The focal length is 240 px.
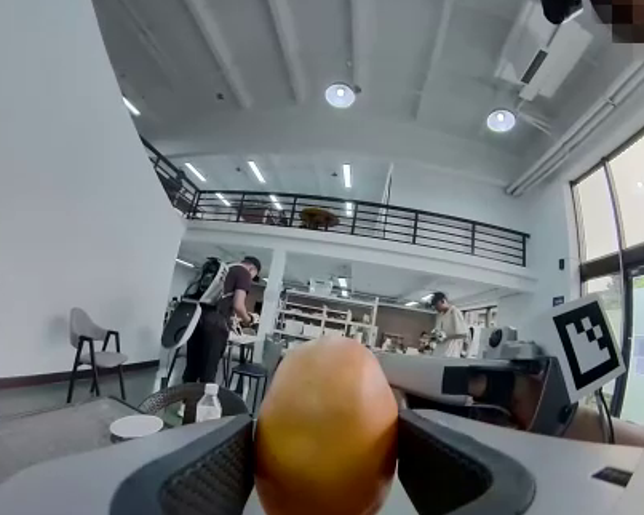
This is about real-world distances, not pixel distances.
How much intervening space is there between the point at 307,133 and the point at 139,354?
544.8cm

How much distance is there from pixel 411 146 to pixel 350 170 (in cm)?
199.0

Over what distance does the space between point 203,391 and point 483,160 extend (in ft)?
20.803

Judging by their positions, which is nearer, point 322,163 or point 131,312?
point 131,312

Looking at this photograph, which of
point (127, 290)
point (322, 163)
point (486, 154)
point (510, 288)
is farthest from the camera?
point (322, 163)

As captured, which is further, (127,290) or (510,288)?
(510,288)

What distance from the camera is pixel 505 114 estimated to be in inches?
128.26

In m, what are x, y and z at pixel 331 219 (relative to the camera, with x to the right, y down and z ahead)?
(0.205, -0.814, 5.233)

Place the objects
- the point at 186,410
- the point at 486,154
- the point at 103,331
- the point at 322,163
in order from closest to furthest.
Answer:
the point at 186,410
the point at 103,331
the point at 486,154
the point at 322,163

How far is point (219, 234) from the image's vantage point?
4957 millimetres

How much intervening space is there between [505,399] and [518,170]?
662.6 cm

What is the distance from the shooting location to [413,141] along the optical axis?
5097 mm

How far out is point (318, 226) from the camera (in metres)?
5.336

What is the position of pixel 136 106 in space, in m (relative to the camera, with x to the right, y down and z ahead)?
(-4.882, -4.268, 5.213)

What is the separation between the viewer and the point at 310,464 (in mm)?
69

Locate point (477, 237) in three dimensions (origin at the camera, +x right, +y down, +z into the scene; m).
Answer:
(3.235, -0.509, 4.620)

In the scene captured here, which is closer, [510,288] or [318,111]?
[510,288]

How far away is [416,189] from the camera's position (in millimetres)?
5334

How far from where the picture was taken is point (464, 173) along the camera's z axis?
484.2 cm

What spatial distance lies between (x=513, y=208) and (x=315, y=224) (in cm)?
453.0

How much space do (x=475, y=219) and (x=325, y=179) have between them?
4424mm

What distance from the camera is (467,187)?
16.664ft

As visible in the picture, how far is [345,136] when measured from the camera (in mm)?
5345
